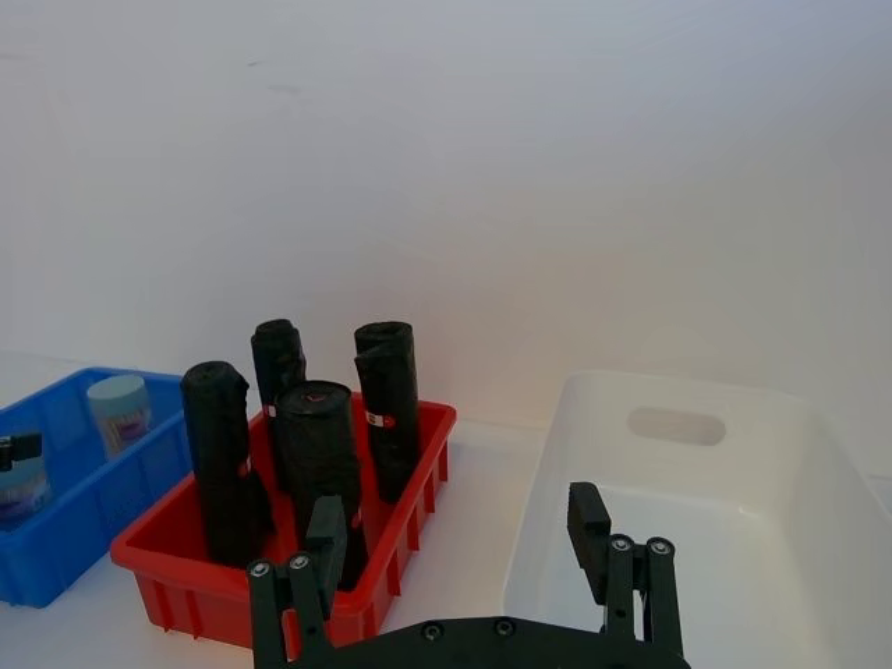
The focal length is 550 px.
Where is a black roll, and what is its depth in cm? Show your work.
Pixel: (237, 516)
Opposite edges: (193, 470), (248, 460)
Span in pixels = sqrt((248 - 193)**2 + (470 - 460)**2) = 56 px
True span ~ 3.7 cm
Distance from the camera = focal length * true span / span in pixels = 550 * 3.7 / 56 = 36.3 cm
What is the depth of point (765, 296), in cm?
48.7
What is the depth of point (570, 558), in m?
0.423
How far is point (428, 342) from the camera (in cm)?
60.6
